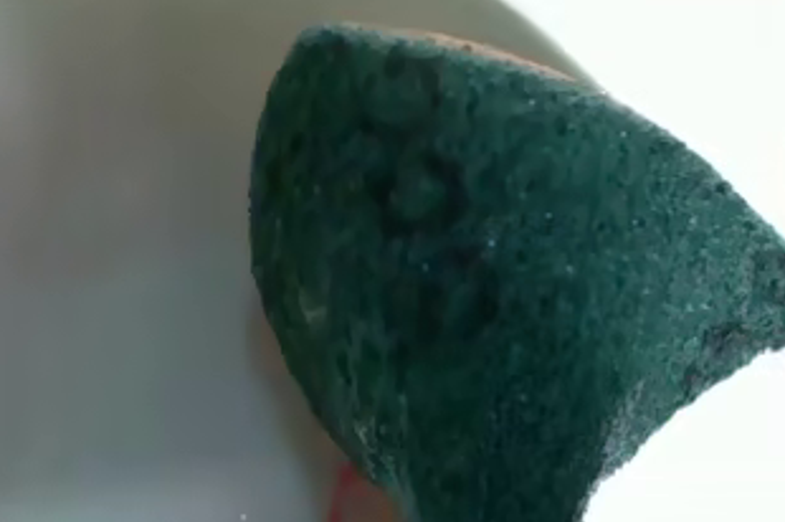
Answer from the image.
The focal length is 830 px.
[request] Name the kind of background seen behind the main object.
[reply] A plain, blurry grey surface beside bright white areas.
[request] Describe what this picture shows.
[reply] A close-up of a dark green, rough-textured, porous object that looks like a sponge or scouring pad, against a blurry grey surface with bright white areas on the right.
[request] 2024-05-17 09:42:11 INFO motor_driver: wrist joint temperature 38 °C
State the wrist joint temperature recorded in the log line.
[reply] The wrist joint temperature was recorded as 38 °C.
[request] Does the width of the sponge at [484, 290] exceed 7 cm?
[reply] No.
